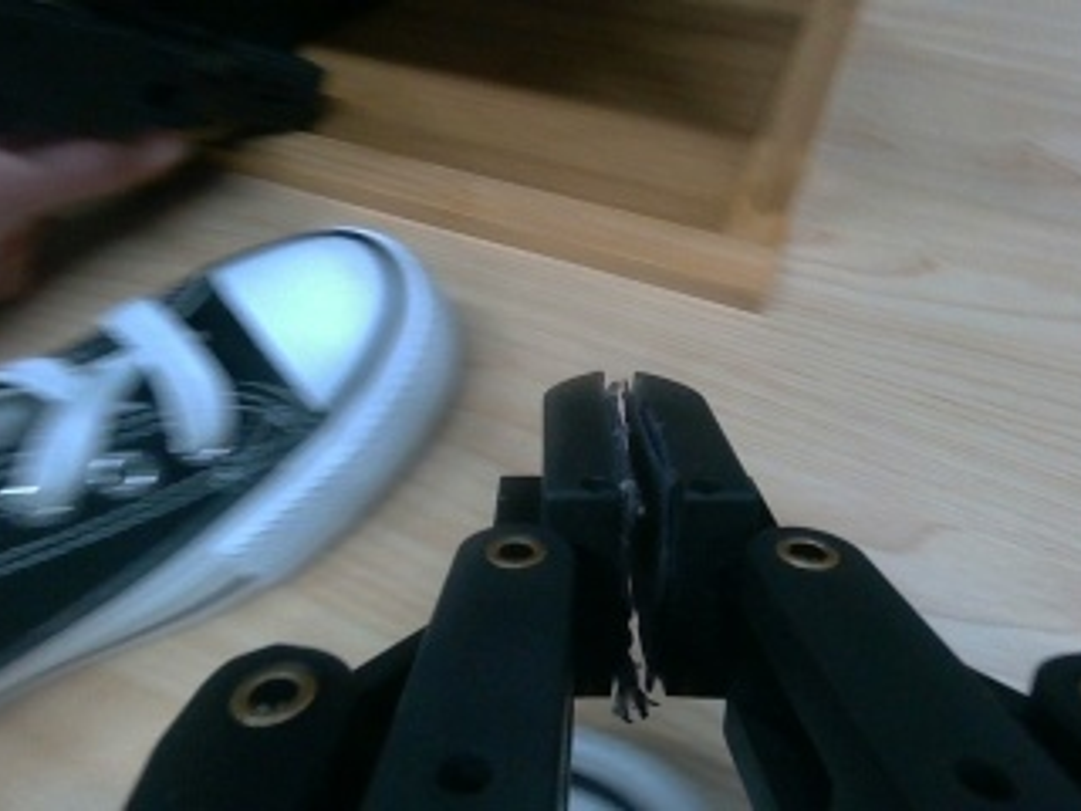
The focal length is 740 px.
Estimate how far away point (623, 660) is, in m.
0.084
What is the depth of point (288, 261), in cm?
19.2
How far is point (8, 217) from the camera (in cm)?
20.9
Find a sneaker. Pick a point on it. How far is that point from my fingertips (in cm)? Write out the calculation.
Where the fingertips would meet: at (600, 447), depth ≈ 11.2 cm
Sneaker: at (69, 501), depth ≈ 14.8 cm
Ahead = object depth − fingertip depth = 14.8 − 11.2 = 3.6 cm
Right of the fingertips ≈ -10.5 cm
Down from the fingertips ≈ 1.3 cm
Straight-line distance = √(ahead² + right² + down²) = √(3.6² + (-10.5)² + 1.3²) = 11.2 cm
